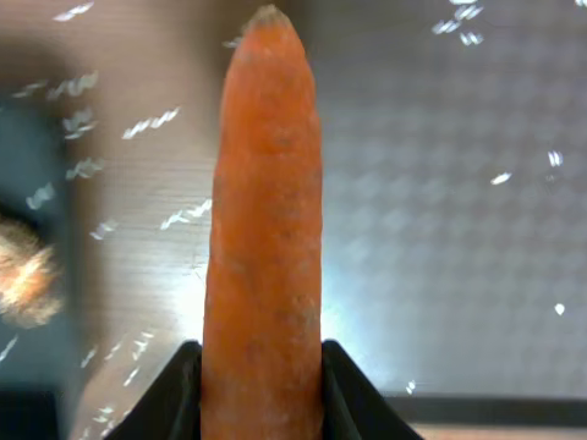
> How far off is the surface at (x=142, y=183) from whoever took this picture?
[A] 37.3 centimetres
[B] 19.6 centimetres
[B]
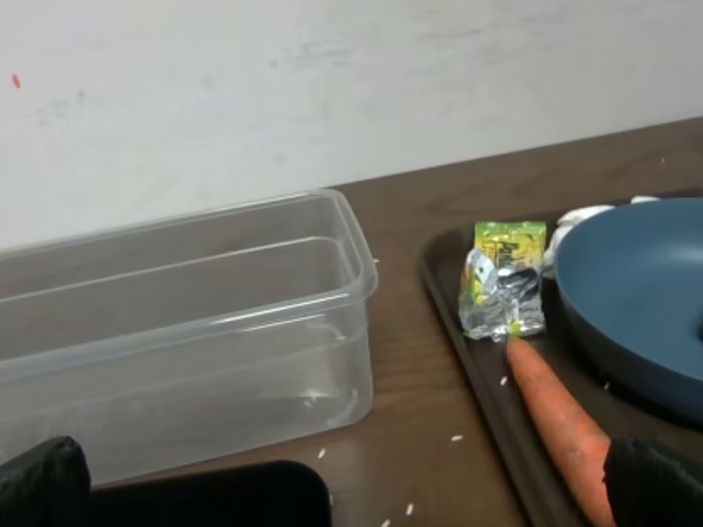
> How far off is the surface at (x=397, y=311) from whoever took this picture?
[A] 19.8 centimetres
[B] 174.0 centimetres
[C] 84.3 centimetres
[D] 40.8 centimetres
[D]
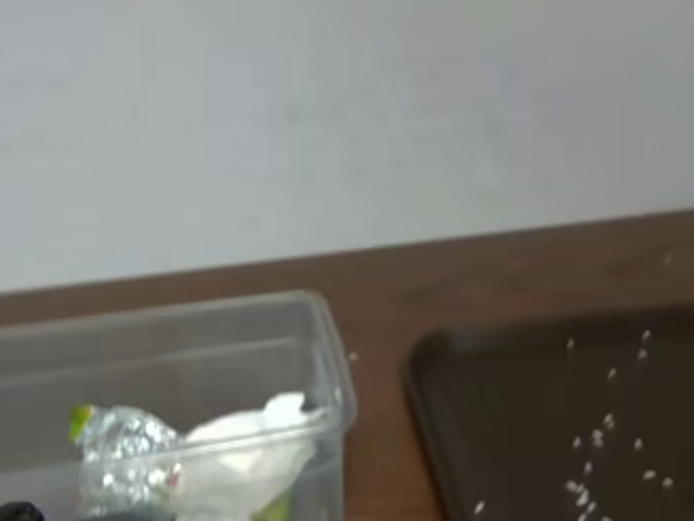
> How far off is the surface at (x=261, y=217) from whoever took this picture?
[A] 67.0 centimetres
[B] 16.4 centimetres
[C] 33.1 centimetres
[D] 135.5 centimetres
[A]
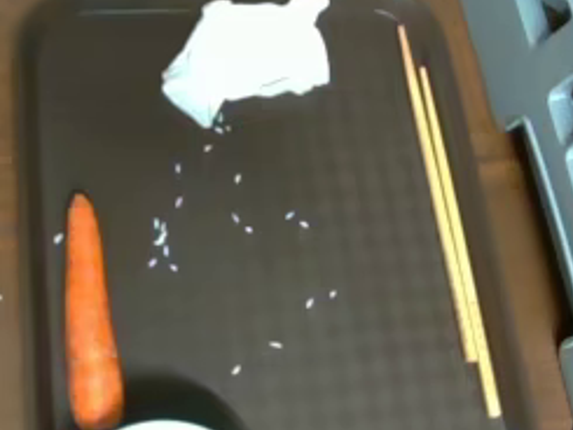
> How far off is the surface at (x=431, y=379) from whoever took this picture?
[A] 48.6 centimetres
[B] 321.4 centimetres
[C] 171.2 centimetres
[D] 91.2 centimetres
[A]
